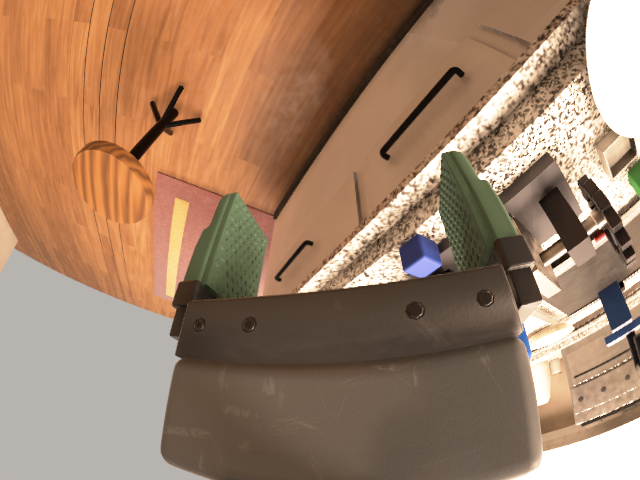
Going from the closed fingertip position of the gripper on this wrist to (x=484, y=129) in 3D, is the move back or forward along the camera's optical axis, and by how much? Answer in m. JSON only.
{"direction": "forward", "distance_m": 0.181}

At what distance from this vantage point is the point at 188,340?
7.1 cm

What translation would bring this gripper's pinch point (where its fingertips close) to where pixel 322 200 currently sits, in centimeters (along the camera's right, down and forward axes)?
(-0.2, -12.7, 87.1)

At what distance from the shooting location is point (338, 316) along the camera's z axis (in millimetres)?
65

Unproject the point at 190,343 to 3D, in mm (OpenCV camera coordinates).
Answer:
(-38, 31, 70)

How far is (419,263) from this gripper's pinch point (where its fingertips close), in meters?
0.30

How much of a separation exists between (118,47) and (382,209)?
141.8 cm

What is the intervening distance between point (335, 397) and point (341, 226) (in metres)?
0.70

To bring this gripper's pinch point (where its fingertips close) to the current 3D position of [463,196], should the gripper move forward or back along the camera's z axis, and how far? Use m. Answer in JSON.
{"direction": "back", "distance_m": 0.043}

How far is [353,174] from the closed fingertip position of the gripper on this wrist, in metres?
0.69

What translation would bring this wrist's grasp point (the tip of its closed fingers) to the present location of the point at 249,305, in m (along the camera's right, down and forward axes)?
(-0.031, 0.038, -0.056)

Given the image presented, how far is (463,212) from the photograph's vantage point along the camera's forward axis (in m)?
0.09

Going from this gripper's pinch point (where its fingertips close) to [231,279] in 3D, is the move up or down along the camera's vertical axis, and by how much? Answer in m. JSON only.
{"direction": "down", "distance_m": 0.036}

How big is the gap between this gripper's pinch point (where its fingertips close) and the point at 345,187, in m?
0.70

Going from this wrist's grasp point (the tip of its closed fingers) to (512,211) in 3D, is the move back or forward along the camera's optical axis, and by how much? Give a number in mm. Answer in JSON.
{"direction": "forward", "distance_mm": 209}

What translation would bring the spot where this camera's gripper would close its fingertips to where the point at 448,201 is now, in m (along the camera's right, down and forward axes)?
(0.045, 0.002, -0.021)

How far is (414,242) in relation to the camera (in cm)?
41.0

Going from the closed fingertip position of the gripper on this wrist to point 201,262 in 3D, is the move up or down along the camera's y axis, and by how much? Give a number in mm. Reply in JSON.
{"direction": "down", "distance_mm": 28}

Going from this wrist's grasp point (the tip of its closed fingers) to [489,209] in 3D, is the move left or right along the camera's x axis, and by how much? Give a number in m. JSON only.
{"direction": "right", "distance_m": 0.045}

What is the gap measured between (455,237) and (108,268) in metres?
3.27
